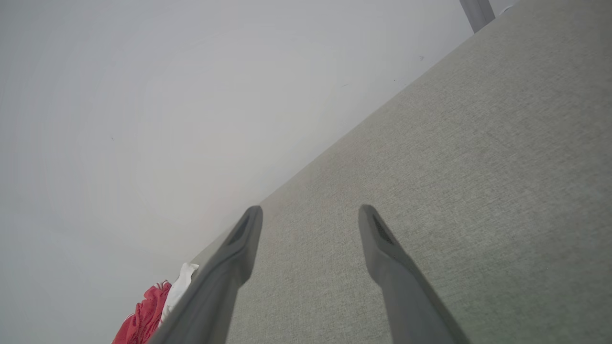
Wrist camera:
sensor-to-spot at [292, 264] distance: 10.8 inches.
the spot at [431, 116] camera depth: 10.2 inches.
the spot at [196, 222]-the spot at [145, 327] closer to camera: The spot at [145, 327].
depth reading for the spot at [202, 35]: 18.2 inches.
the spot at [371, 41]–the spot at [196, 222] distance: 27.0 inches.
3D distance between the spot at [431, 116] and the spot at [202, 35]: 17.8 inches.
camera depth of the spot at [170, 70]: 19.6 inches.
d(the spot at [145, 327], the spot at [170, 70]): 20.5 inches.
